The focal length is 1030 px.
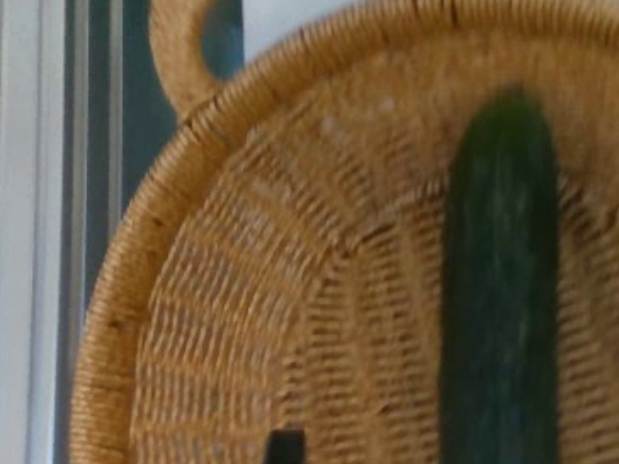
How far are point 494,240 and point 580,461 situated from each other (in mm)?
82

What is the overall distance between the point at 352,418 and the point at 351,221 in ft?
0.248

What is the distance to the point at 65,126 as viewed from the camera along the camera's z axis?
0.554m

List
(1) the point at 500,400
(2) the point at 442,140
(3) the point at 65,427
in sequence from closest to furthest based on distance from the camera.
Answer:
1. (1) the point at 500,400
2. (2) the point at 442,140
3. (3) the point at 65,427

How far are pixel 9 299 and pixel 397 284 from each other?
0.247 meters

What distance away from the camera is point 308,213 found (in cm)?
39.7

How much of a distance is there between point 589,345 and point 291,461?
21.6 centimetres

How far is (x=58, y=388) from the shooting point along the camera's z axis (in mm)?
518

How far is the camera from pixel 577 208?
14.12 inches

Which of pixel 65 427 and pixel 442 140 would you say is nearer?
pixel 442 140

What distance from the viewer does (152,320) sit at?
0.385 meters

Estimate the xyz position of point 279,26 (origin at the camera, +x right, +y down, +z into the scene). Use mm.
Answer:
(-13, -92, 468)

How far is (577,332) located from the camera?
352mm

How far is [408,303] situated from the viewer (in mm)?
386

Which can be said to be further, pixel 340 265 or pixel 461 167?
pixel 340 265

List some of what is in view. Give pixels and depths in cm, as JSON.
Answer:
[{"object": "long dark green cucumber", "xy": [502, 366], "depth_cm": 31.7}, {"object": "oval woven wicker basket", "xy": [255, 381], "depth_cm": 39.6}]

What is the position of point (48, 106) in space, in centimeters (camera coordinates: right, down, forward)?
(-13.9, -6.7, 56.0)

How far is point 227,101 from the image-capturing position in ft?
1.189
